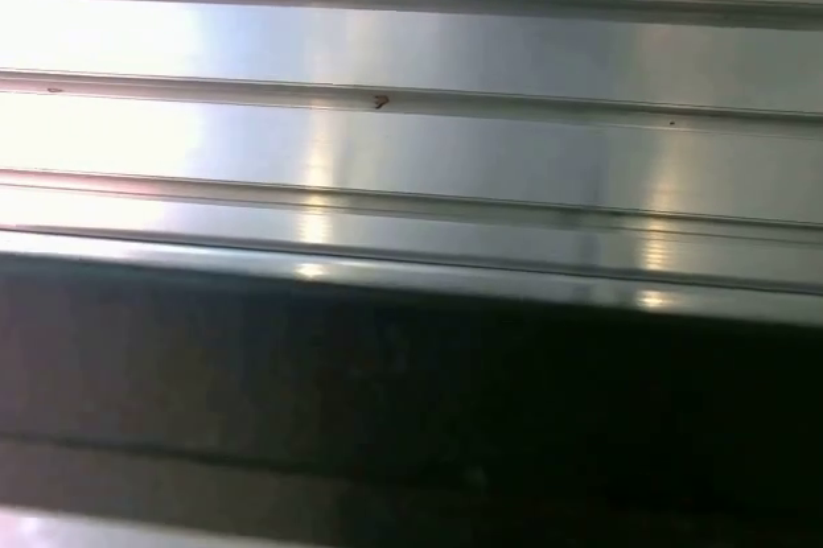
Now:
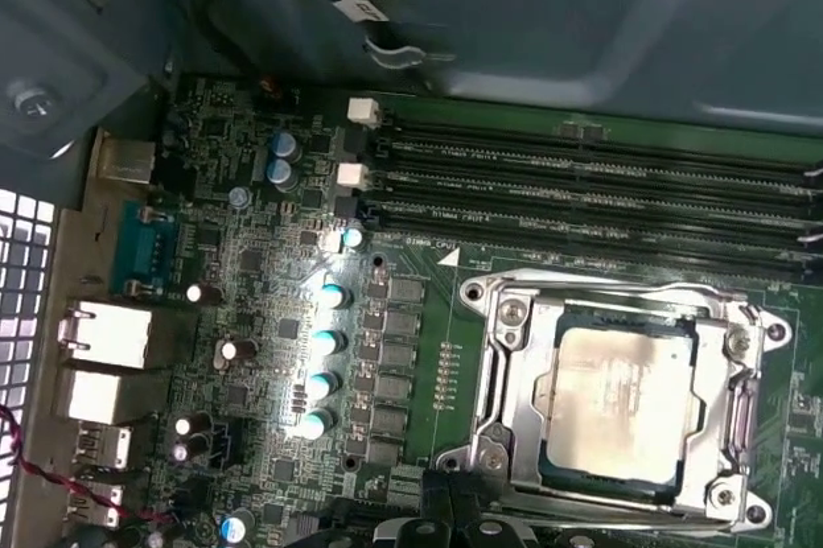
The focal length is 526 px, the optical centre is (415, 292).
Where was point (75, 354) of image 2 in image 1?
out of view
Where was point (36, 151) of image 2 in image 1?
out of view
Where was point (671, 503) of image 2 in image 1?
out of view
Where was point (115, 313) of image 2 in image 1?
out of view
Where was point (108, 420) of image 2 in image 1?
out of view
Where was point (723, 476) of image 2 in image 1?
out of view
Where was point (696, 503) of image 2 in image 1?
out of view
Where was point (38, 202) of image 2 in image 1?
out of view
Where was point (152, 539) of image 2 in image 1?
out of view
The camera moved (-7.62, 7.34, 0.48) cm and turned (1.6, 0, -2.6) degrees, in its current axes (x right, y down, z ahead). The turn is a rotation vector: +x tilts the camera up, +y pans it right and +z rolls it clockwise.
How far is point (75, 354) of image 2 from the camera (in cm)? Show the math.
In image 1: out of view, so can't triangulate
Estimated depth ≈ 14.9 cm
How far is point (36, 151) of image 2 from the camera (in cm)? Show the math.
In image 1: out of view, so can't triangulate
Estimated depth ≈ 13.0 cm
